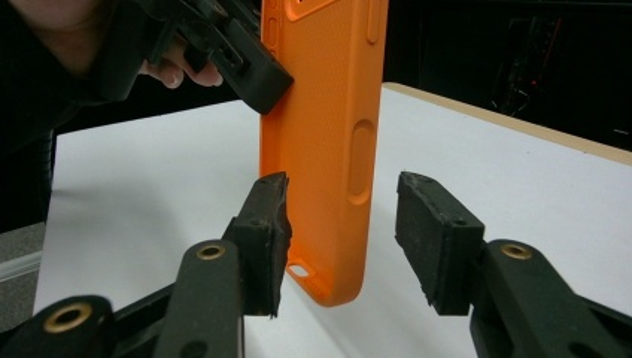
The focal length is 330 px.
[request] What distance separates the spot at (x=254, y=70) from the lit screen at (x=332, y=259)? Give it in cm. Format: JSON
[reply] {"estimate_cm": null}
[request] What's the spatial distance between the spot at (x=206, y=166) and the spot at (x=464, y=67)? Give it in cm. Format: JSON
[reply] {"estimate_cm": 152.6}
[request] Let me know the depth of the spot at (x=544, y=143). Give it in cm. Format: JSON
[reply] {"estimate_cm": 37.4}
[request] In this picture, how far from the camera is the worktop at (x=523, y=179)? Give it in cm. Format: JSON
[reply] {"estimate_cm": 30.7}
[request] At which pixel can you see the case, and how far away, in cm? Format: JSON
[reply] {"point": [328, 149], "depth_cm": 11.8}
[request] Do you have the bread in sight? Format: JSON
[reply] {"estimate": false}
